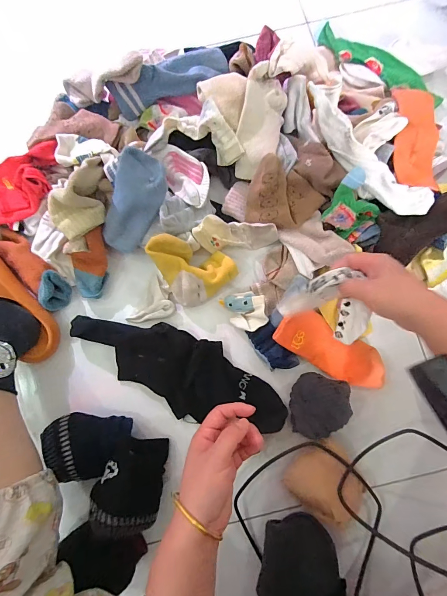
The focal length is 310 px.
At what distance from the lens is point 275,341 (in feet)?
1.508

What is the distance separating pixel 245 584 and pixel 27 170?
0.678 meters

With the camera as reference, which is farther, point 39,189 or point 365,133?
point 39,189

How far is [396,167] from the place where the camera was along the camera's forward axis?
478mm

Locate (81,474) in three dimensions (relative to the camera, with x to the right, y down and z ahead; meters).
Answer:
(-0.190, 0.237, 0.419)

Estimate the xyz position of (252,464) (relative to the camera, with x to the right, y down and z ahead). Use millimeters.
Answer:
(44, 248, 466)

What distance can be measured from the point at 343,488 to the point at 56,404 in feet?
1.389

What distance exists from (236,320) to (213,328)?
0.131 ft

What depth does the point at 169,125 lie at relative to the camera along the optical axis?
481 mm

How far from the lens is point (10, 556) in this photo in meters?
0.295

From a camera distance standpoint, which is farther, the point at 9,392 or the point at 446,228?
the point at 446,228

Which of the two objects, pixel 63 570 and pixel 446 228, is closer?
pixel 63 570

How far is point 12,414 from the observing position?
392mm

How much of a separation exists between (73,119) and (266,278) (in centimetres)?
40.8

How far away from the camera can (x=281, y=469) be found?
0.448 m

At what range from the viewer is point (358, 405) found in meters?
0.475

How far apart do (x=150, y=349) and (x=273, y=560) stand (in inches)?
12.65

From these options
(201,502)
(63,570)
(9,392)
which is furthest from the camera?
(9,392)

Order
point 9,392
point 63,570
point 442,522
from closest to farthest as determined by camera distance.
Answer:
1. point 63,570
2. point 9,392
3. point 442,522

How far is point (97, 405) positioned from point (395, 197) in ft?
1.749

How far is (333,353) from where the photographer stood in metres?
0.481

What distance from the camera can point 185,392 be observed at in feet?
1.515

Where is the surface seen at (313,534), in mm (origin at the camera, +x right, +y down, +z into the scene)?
(116, 306, 404)
